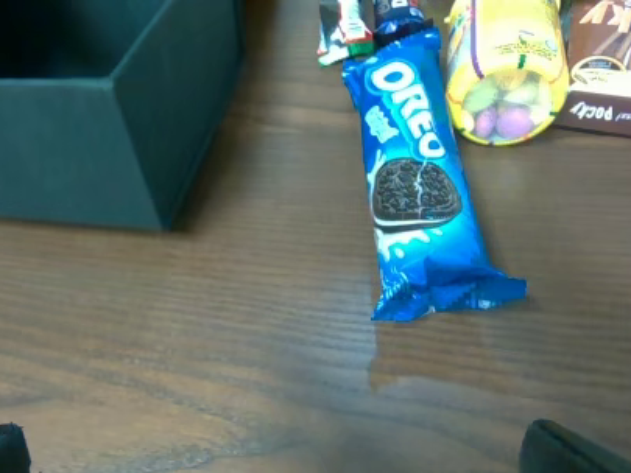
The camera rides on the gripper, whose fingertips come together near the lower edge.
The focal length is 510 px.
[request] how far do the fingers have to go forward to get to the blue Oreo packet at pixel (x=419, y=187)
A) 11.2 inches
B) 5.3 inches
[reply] B
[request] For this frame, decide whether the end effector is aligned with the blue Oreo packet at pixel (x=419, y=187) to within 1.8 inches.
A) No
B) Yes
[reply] A
